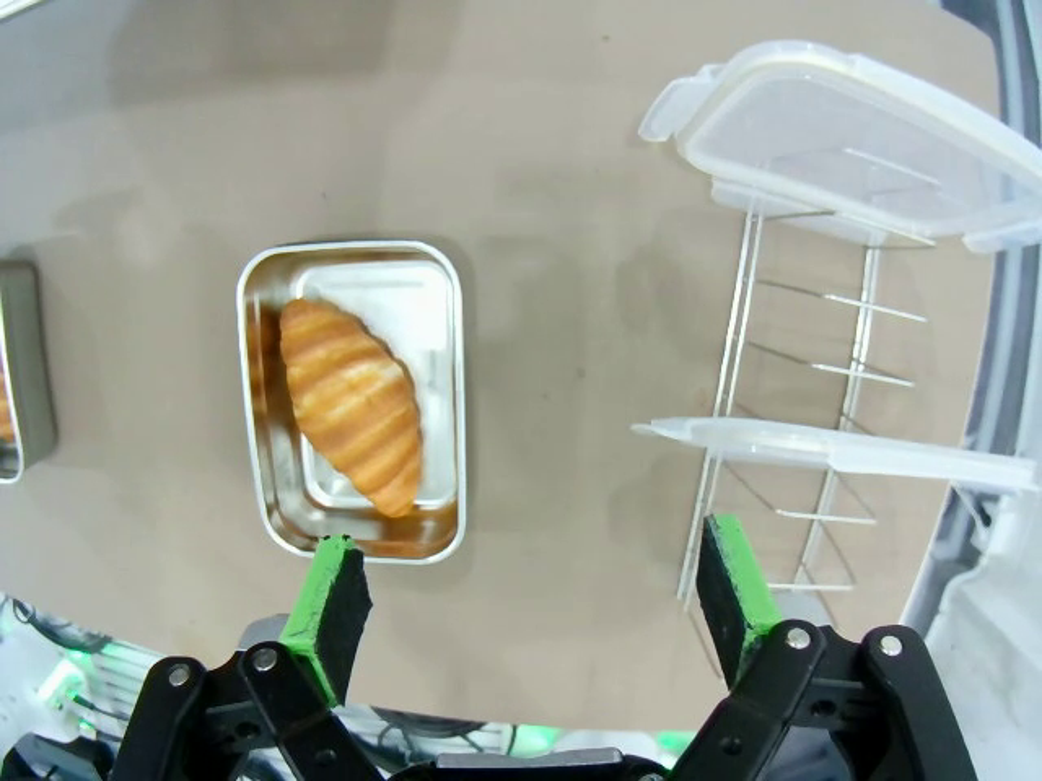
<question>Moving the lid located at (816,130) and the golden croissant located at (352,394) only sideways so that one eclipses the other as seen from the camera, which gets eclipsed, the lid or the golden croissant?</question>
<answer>the golden croissant</answer>
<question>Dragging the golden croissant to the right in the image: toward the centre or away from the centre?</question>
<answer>toward the centre</answer>
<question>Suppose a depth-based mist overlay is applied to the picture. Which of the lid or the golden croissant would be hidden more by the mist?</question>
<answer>the golden croissant</answer>
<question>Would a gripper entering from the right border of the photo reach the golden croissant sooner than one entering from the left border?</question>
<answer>no</answer>
